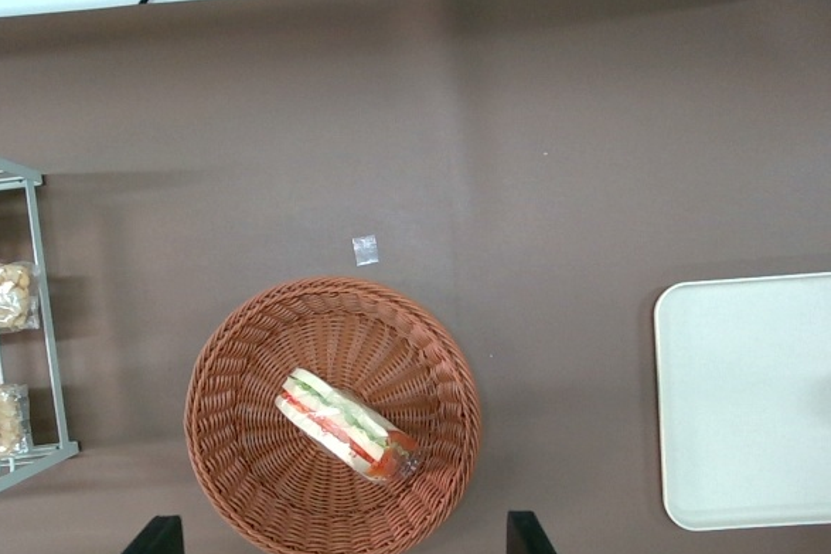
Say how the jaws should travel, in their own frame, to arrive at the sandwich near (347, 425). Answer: Left 1.8 cm; down 9.8 cm; forward 32.4 cm.
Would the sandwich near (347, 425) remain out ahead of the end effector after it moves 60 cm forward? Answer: No.
